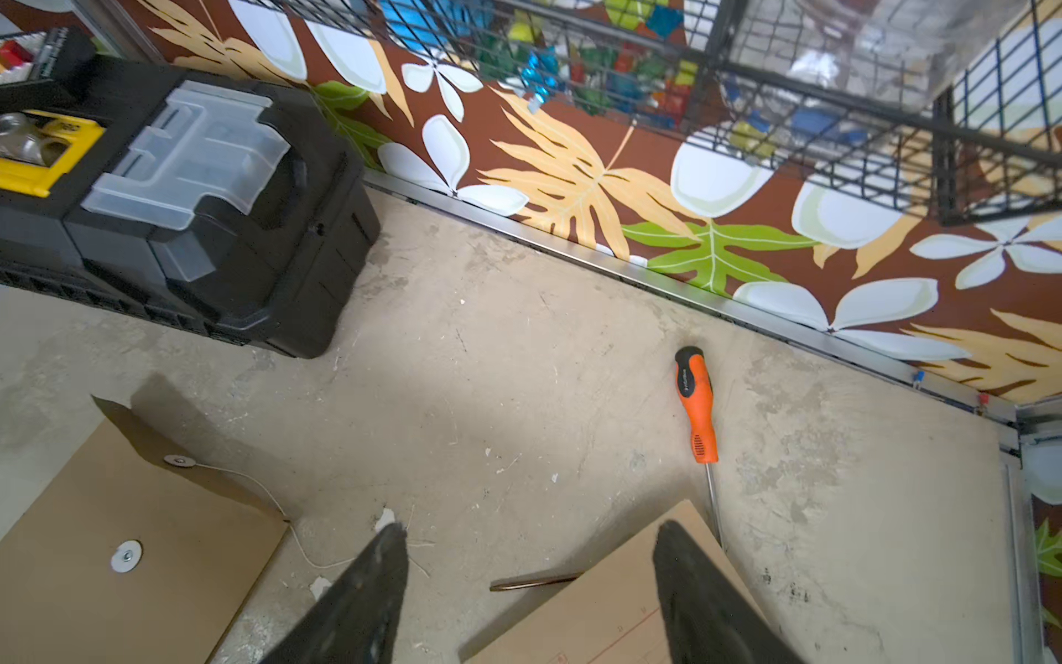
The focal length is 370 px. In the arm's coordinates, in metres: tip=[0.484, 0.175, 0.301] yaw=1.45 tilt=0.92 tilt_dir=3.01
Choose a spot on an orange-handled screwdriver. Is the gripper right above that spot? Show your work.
Orange-handled screwdriver: at (697, 411)
Going straight down, the gripper lands at: (528, 530)
Gap right in the picture ~ 0.168 m
Gap up in the picture ~ 0.100 m
Picture right, in the arm's axes = (cos(yaw), sin(yaw)) = (cos(1.45), sin(1.45)) = (0.121, 0.993)
Picture up, in the arm's axes = (-sin(yaw), cos(yaw)) = (-0.993, 0.121)
Move = gap right * picture right + gap up * picture up = 0.168 * (0.121, 0.993) + 0.100 * (-0.993, 0.121) = (-0.079, 0.179) m
New position = tip + move = (0.484, 0.175) + (-0.079, 0.179) = (0.405, 0.354) m
Distance to move = sqrt((-0.079)**2 + 0.179**2) = 0.196 m
Lined up (within 0.02 m)? 0.196 >= 0.02, so no
